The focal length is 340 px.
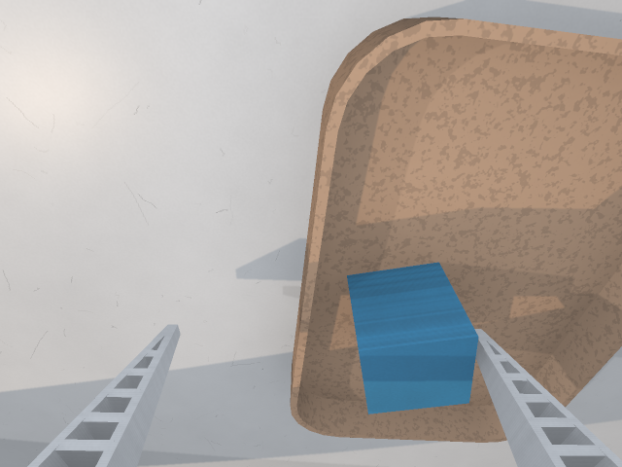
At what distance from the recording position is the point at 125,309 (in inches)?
6.03

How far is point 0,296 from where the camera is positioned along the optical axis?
148 mm

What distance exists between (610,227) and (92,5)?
0.607ft

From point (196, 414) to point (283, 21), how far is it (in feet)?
0.68

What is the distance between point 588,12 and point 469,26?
4.6 cm

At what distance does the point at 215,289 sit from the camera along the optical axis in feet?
0.48

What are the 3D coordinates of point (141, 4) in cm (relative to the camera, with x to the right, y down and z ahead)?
(-4.5, -6.1, 9.1)

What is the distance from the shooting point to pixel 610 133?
10.9cm

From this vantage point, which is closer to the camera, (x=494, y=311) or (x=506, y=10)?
(x=506, y=10)

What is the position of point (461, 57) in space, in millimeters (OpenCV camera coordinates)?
(42, -50, 96)

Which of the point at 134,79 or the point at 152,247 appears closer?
the point at 134,79

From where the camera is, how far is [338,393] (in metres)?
0.19

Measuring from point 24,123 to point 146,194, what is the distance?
0.04m

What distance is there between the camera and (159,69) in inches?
3.93

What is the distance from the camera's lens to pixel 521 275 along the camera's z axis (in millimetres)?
142

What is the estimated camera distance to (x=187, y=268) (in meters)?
0.14

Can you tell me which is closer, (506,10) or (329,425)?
(506,10)
